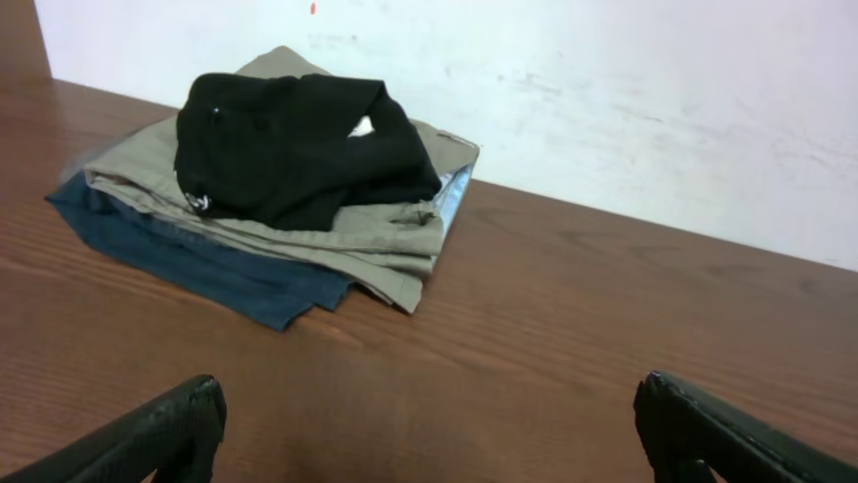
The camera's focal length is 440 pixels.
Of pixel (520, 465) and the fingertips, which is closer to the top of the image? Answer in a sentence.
The fingertips are closer to the top edge than pixel (520, 465).
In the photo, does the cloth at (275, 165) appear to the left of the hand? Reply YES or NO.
YES
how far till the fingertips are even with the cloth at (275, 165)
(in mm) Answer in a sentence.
Depth-wise, along the approach, the cloth at (275, 165) lies in front of the fingers by 252 millimetres.
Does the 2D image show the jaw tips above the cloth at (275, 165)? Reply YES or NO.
NO.
